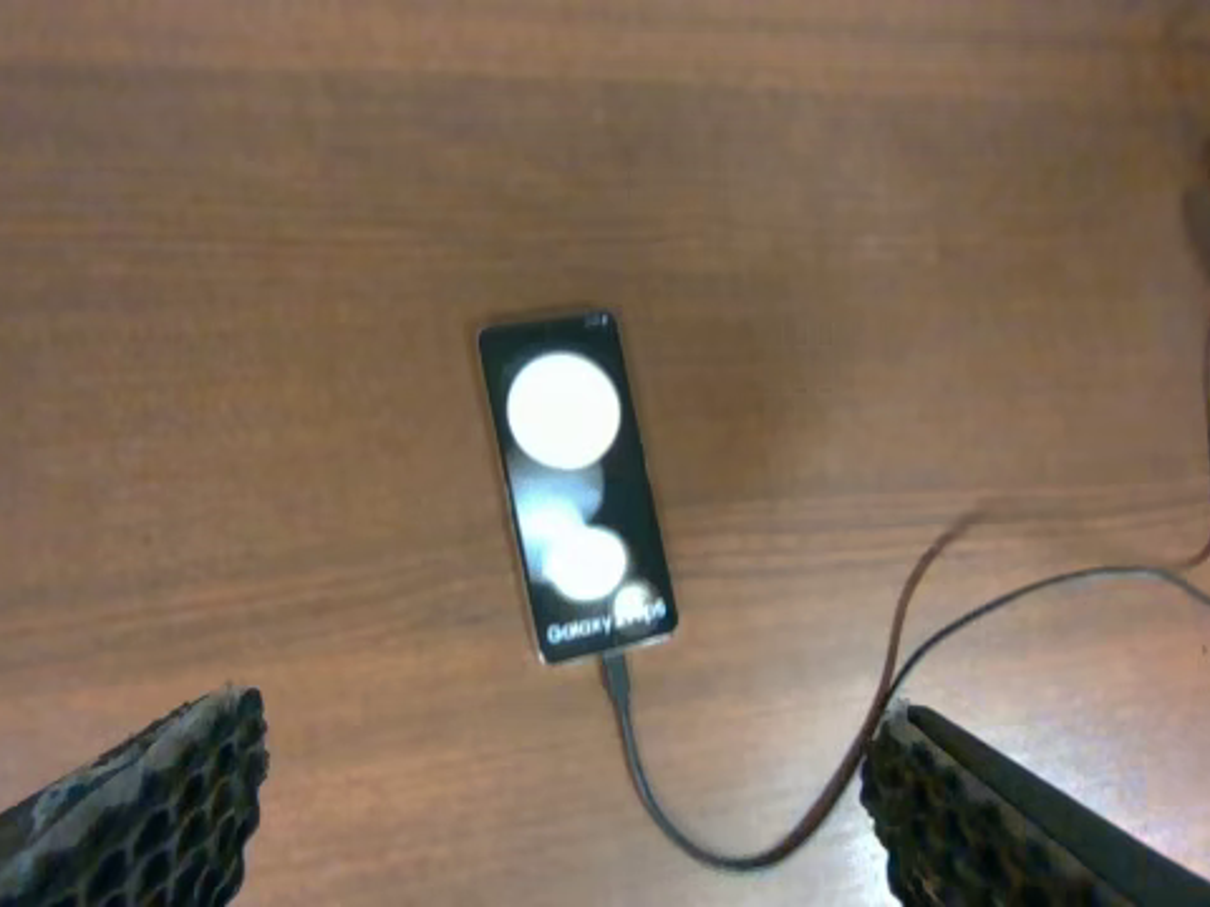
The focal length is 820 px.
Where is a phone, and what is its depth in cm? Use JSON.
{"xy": [596, 575], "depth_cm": 39.6}
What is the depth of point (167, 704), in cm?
34.9
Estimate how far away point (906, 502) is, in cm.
45.1
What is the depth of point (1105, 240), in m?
0.513
